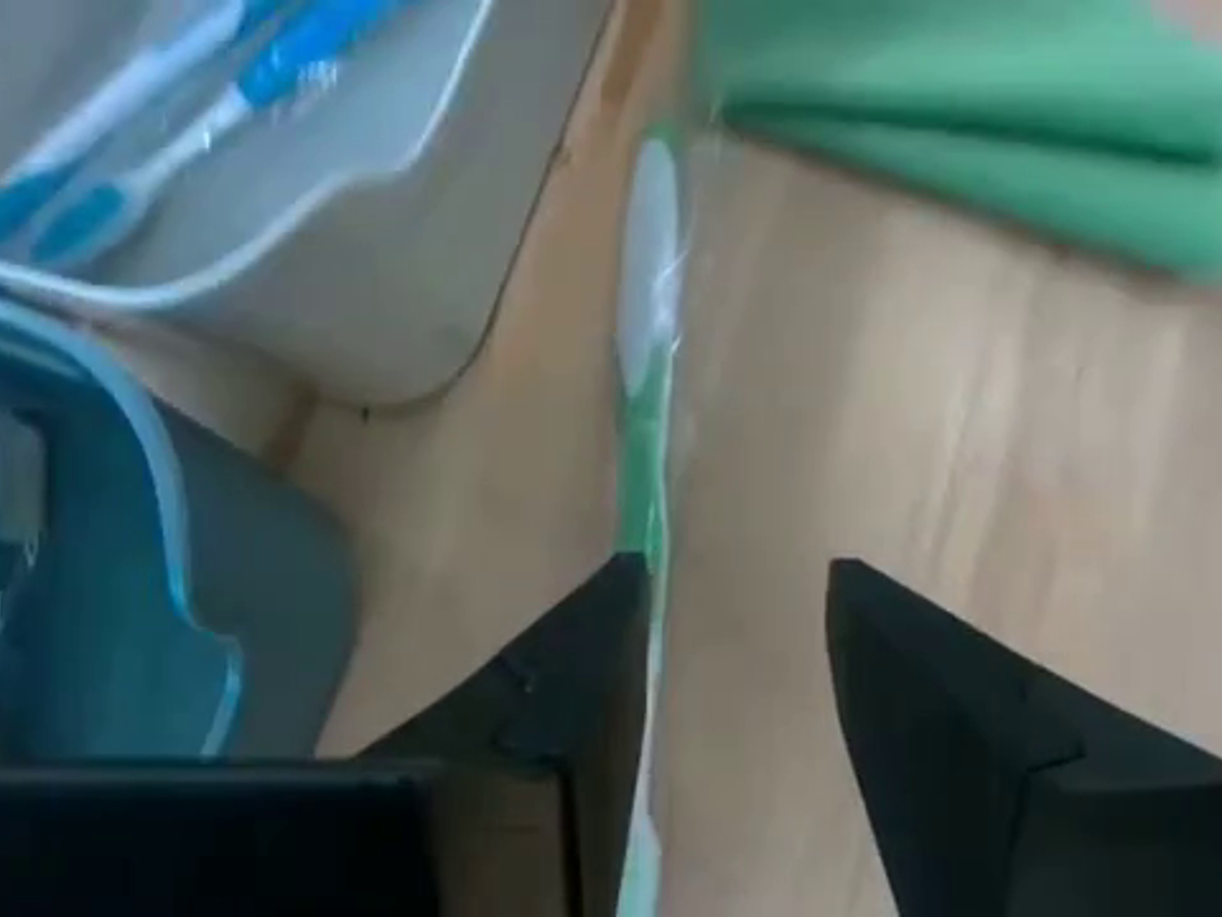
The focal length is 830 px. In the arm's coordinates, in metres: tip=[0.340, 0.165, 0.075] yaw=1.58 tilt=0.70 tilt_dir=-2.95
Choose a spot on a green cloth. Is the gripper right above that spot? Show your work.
Green cloth: pixel (1045, 110)
Going straight down, the gripper lands at: (763, 659)
Offset right in the image ≈ 0.064 m
Offset up in the image ≈ 0.108 m
Image right, in the arm's axes = (cos(yaw), sin(yaw)) = (cos(1.58), sin(1.58)) = (-0.009, 1.000)
Image up, in the arm's axes = (-sin(yaw), cos(yaw)) = (-1.000, -0.009)
Move = offset right × image right + offset up × image up = 0.064 × (-0.009, 1.000) + 0.108 × (-1.000, -0.009) = (-0.109, 0.063) m
Target = tip + move = (0.340, 0.165) + (-0.109, 0.063) = (0.231, 0.228) m
Length of the move = √((-0.109)² + 0.063²) = 0.126 m
Lined up (within 0.02 m)? 0.126 ≥ 0.02, so no
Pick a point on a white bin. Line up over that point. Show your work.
White bin: pixel (324, 243)
Going straight down, the gripper lands at: (763, 659)
Offset right in the image ≈ -0.057 m
Offset up in the image ≈ 0.051 m
Image right, in the arm's axes = (cos(yaw), sin(yaw)) = (cos(1.58), sin(1.58)) = (-0.009, 1.000)
Image up, in the arm's axes = (-sin(yaw), cos(yaw)) = (-1.000, -0.009)
Move = offset right × image right + offset up × image up = -0.057 × (-0.009, 1.000) + 0.051 × (-1.000, -0.009) = (-0.050, -0.057) m
Target = tip + move = (0.340, 0.165) + (-0.050, -0.057) = (0.290, 0.108) m
Length of the move = √((-0.050)² + (-0.057)²) = 0.076 m
Lined up to begin with (within 0.02 m)? 0.076 ≥ 0.02, so no
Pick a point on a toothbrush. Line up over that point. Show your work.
Toothbrush: pixel (263, 77)
Going straight down, the gripper lands at: (763, 659)
Offset right in the image ≈ -0.114 m
Offset up in the image ≈ 0.136 m
Image right, in the arm's axes = (cos(yaw), sin(yaw)) = (cos(1.58), sin(1.58)) = (-0.009, 1.000)
Image up, in the arm's axes = (-sin(yaw), cos(yaw)) = (-1.000, -0.009)
Move = offset right × image right + offset up × image up = -0.114 × (-0.009, 1.000) + 0.136 × (-1.000, -0.009) = (-0.135, -0.115) m
Target = tip + move = (0.340, 0.165) + (-0.135, -0.115) = (0.205, 0.050) m
Length of the move = √((-0.135)² + (-0.115)²) = 0.177 m
Lined up to begin with (within 0.02 m)? 0.177 ≥ 0.02, so no
